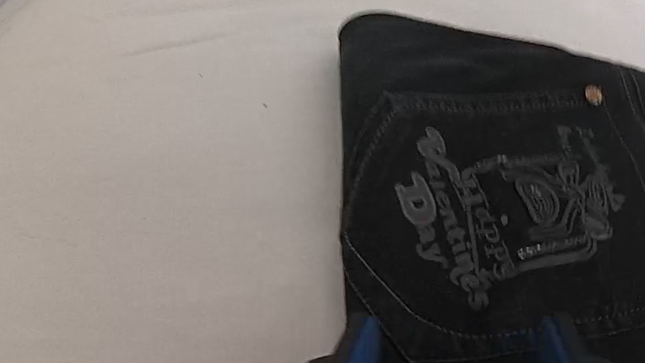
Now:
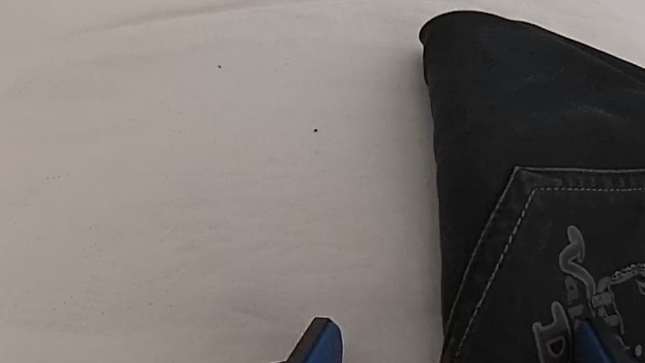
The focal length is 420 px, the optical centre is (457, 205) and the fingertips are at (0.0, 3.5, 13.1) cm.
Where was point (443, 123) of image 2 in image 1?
[345, 82]
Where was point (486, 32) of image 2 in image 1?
[383, 26]
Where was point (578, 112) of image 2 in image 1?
[442, 61]
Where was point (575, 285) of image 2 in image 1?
[437, 168]
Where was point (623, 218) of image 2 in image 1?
[484, 127]
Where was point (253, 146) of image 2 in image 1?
[217, 121]
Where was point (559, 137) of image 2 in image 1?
[429, 78]
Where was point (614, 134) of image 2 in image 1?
[474, 72]
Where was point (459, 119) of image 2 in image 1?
[350, 73]
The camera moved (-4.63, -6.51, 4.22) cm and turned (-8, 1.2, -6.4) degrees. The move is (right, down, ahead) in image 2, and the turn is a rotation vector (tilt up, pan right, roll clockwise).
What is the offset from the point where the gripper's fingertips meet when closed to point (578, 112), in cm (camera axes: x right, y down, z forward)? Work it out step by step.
Same point in image 1: (442, 61)
Lens distortion: small
Corrected for the turn = (442, 61) rotated by (8, -1.2, 6.4) degrees = (453, -10)
Shift in x = 453 - 578 = -125 px
Pixels from centre = 453 - 457 = -4 px
Depth = (focal length · move right - pixels from centre · move ahead) / shift = (420 · (-4.63) - (-4) · 4.22) / (-125) = (-1944.6 - (-16.88)) / (-125) = -1927.72 / (-125) = 15.4 cm
Right of the camera ≈ 4.7 cm
Down from the camera ≈ -3.5 cm
Offset = (right, down, depth) - fingertips = (4.7, -3.5, 15.4) - (0.0, 3.5, 13.1) = (4.7, -7.0, 2.3) cm
Between the fingers? no
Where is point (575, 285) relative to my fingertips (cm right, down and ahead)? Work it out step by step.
Same point in image 1: (437, 168)
Lens distortion: small
Corrected for the turn = (437, 168) rotated by (8, -1.2, 6.4) degrees = (435, 105)
Shift in y = 105 - 285 = -180 px
Pixels from centre = 105 - 205 = -100 px
Depth = (focal length · move down - pixels from centre · move ahead) / shift = (420 · (-6.51) - (-100) · 4.22) / (-180) = (-2734.2 - (-422)) / (-180) = -2312.2 / (-180) = 12.8 cm
Right of the camera ≈ 3.8 cm
Down from the camera ≈ 2.6 cm
Offset = (right, down, depth) - fingertips = (3.8, 2.6, 12.8) - (0.0, 3.5, 13.1) = (3.8, -0.9, -0.3) cm
Between the fingers? maybe
